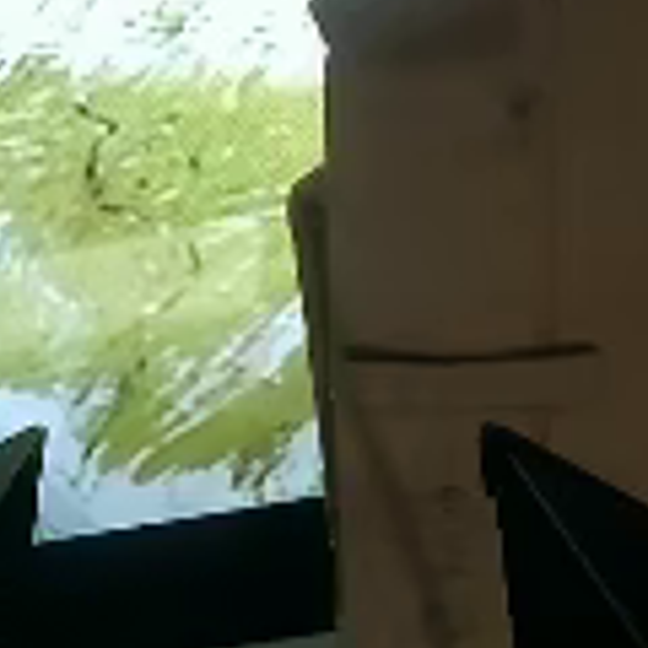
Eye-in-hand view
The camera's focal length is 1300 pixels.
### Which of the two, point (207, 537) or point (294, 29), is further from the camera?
Point (207, 537).

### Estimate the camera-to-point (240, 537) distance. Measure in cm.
23.2 cm.

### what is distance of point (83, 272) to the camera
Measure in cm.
21.7 cm.

